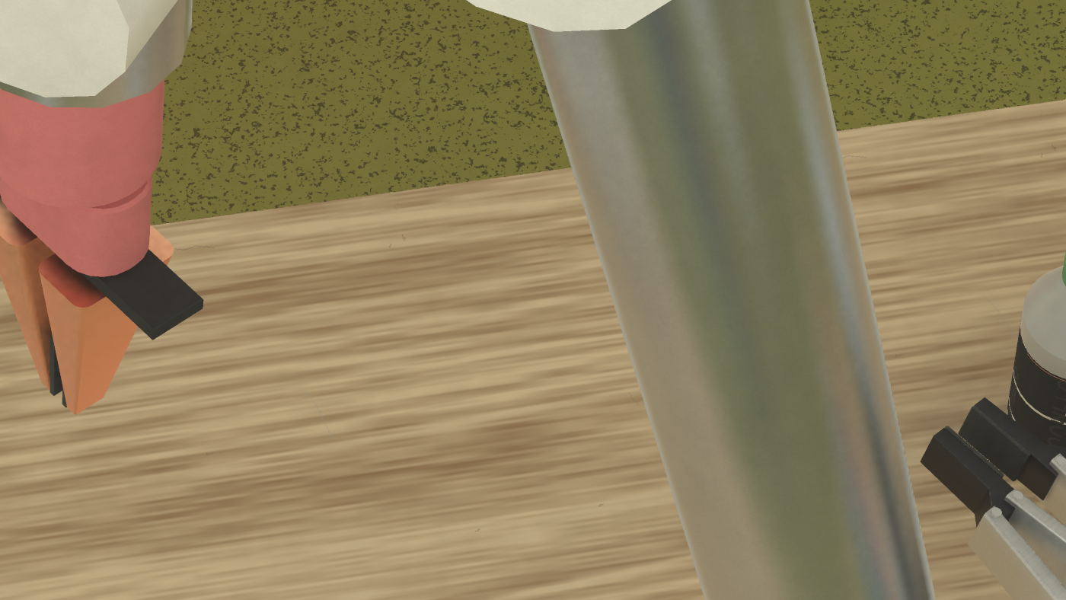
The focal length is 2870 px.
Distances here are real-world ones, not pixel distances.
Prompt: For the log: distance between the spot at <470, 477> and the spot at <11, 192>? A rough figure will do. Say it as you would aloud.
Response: forty-four centimetres

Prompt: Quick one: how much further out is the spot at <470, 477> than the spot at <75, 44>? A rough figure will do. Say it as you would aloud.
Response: fifty-four centimetres

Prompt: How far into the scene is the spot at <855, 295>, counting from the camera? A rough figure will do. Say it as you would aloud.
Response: eighty-five centimetres

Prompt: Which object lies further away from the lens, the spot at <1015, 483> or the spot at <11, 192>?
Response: the spot at <1015, 483>

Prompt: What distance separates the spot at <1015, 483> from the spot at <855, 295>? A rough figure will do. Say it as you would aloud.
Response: fifty-eight centimetres

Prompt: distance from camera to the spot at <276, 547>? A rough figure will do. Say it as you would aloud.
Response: one hundred thirty-nine centimetres

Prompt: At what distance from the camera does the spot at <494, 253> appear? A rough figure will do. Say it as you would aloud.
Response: one hundred fifty centimetres

